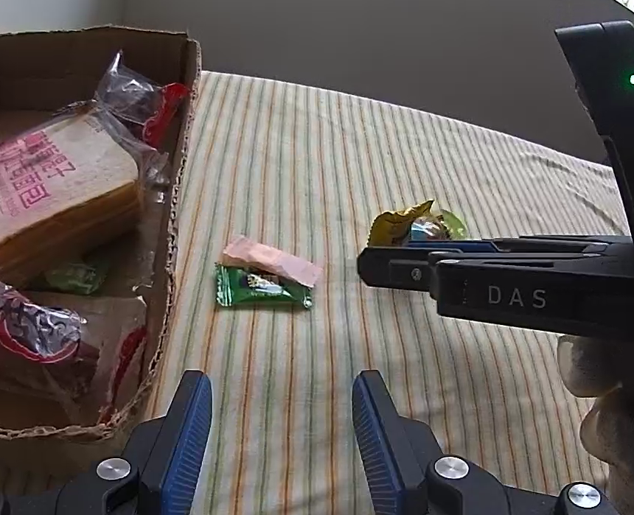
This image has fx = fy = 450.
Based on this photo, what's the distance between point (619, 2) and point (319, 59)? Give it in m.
around 0.636 metres
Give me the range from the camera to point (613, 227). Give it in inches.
around 14.4 inches
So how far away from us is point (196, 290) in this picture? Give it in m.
around 0.211 metres
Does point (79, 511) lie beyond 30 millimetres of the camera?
yes
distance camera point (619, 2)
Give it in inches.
around 25.6 inches
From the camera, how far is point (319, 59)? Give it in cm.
around 75.4 centimetres
